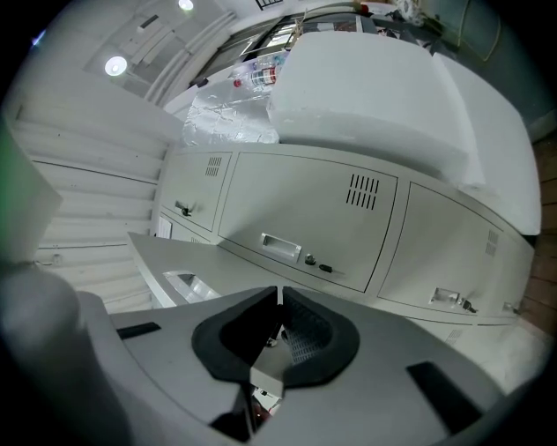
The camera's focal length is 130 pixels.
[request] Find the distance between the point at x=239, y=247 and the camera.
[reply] Somewhere near 35.5 centimeters.
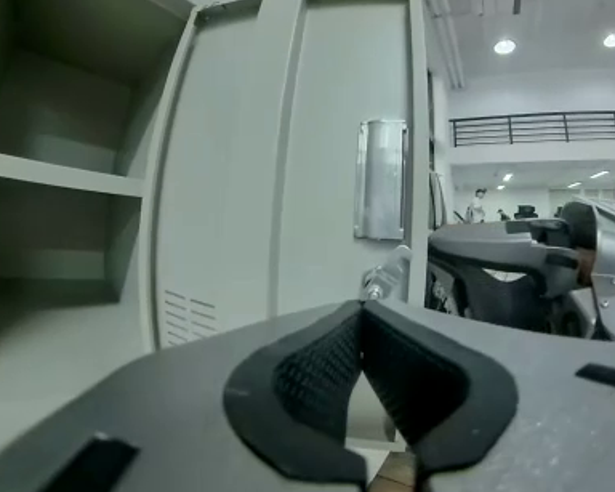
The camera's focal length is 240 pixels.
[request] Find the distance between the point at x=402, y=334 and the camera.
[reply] Somewhere near 8.2 centimeters.
